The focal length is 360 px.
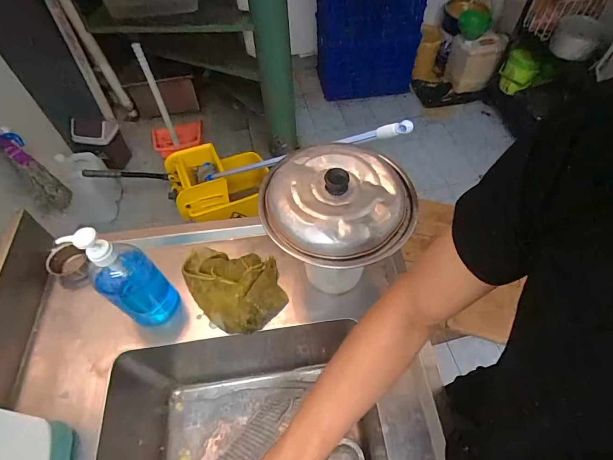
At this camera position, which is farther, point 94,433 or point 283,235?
point 94,433

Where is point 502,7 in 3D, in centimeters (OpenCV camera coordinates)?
(117.8, -133.5, 211.2)

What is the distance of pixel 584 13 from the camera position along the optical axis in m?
1.780

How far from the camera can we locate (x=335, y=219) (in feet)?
1.717

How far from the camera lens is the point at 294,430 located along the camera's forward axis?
398mm

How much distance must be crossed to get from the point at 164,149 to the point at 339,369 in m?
1.993

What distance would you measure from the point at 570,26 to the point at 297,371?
2188mm

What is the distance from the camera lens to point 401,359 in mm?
402

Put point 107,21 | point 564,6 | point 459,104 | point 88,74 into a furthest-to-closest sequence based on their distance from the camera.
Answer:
1. point 459,104
2. point 88,74
3. point 564,6
4. point 107,21

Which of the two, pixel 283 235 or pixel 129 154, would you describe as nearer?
pixel 283 235

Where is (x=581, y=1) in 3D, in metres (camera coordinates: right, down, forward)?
(1.395, -1.157, 1.760)

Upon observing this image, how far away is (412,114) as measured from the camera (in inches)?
97.46

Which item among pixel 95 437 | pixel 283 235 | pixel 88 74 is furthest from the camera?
pixel 88 74

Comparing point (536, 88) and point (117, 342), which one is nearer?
point (117, 342)

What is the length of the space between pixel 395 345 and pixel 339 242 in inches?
6.67

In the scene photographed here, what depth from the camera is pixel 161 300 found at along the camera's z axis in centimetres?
68.5

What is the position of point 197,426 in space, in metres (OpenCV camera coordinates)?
(-0.252, 0.461, 0.871)

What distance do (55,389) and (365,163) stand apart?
66.5 cm

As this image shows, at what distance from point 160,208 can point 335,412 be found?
176.5 centimetres

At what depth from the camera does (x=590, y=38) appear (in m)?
1.800

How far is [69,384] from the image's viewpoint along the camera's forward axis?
67.2 centimetres

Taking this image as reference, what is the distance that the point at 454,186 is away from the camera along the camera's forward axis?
2.130m

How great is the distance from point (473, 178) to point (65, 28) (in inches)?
89.63
